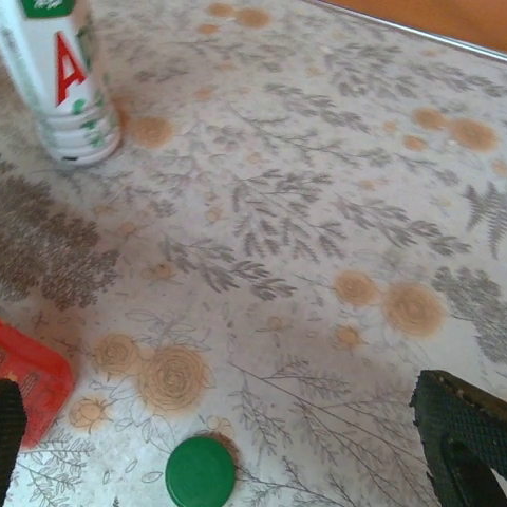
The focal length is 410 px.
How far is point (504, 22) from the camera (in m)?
0.436
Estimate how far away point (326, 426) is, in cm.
24.9
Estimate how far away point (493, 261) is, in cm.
30.5
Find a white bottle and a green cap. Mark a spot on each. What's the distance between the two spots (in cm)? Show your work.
White bottle: at (48, 44), depth ≈ 25.3 cm
Green cap: at (201, 467), depth ≈ 23.0 cm
Offset in the image plane ≈ 26.7 cm
Depth offset = 25.3 − 23.0 = 2.3 cm
Distance = √(offset in the image plane² + depth offset²) = √(26.7² + 2.3²) = 26.8 cm
